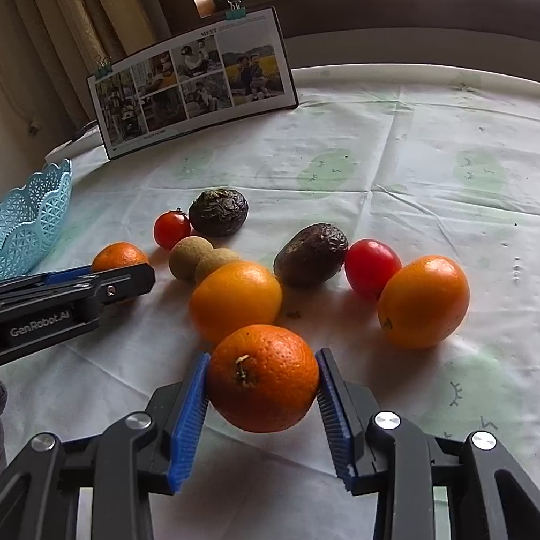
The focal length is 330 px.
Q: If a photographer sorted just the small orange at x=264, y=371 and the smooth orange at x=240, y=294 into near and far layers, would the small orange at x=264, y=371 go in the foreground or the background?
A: The foreground
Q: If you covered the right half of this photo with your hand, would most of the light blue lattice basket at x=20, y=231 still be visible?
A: Yes
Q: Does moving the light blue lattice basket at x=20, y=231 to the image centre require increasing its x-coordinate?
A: Yes
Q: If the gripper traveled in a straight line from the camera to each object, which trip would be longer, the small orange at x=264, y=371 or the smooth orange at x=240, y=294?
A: The smooth orange
